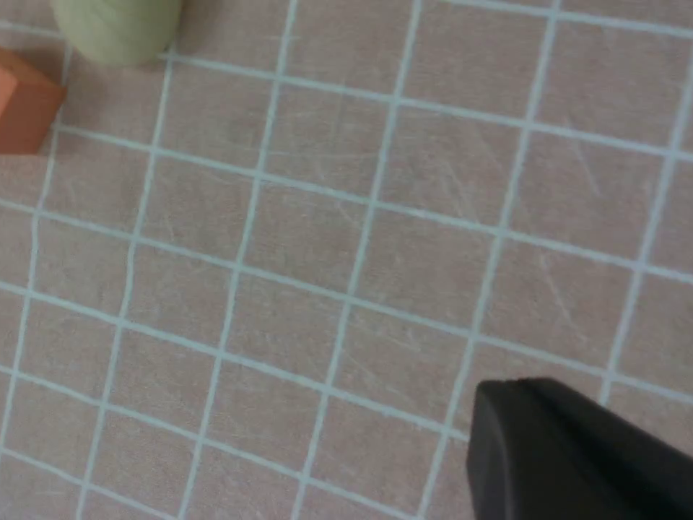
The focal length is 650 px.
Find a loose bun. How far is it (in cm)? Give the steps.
Pixel: (118, 29)
Edges: (60, 33), (176, 33)
Size in the image = 176 - 60 = 116 px
Real size ≈ 4.6 cm
Distance = focal length · real size / size in the image = 650 · 4.6 / 116 = 25.8 cm
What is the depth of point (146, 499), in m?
0.306
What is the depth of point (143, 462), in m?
0.305
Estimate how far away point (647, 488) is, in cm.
7.1
